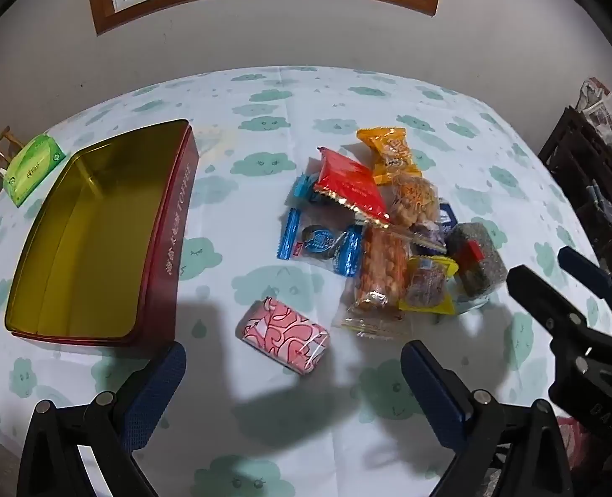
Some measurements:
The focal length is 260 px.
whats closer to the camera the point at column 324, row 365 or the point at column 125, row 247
the point at column 324, row 365
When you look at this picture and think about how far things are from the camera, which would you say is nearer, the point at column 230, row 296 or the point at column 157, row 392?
the point at column 157, row 392
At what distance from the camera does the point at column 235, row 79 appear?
42.3cm
